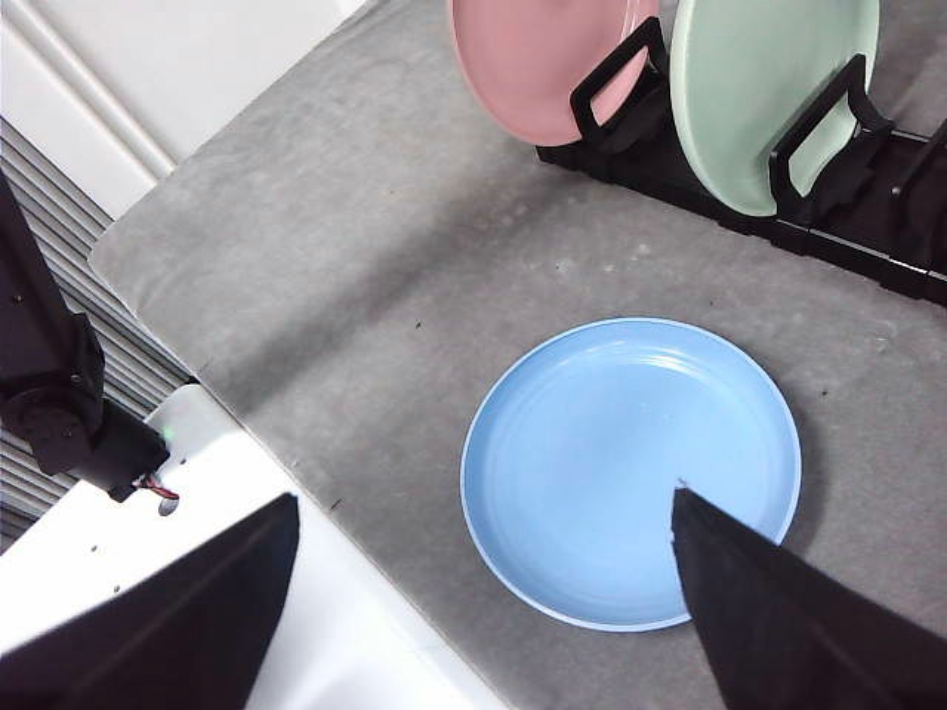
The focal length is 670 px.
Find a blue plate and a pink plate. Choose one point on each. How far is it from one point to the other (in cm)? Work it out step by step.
Blue plate: pixel (629, 474), depth ~ 41.0 cm
Pink plate: pixel (540, 51), depth ~ 53.0 cm
Gap in the image plane ~ 31.7 cm
Depth gap = 53.0 - 41.0 = 12.0 cm
Distance = sqrt(gap in the image plane**2 + depth gap**2) = sqrt(31.7**2 + 12.0**2) = 33.9 cm
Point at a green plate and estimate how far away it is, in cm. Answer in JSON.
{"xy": [762, 89], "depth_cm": 44.0}
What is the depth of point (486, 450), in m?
0.441
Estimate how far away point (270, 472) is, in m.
0.517
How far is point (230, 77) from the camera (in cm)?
151.0
